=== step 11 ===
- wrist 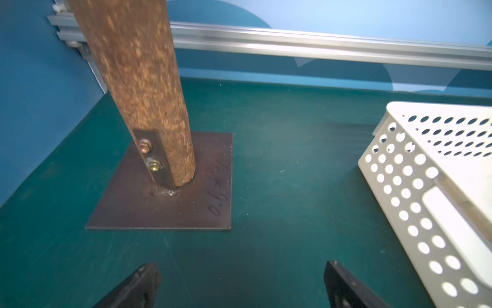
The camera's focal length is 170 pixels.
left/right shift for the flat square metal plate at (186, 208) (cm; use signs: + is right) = -5.9
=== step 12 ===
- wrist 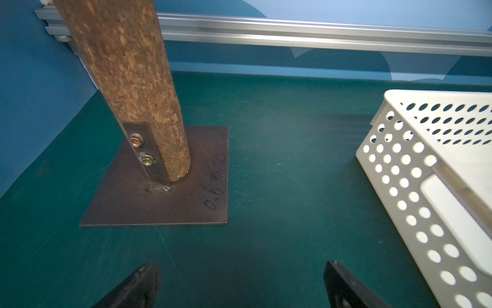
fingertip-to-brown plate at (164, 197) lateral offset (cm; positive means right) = -8.1
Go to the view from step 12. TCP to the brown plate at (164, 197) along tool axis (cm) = 8.2
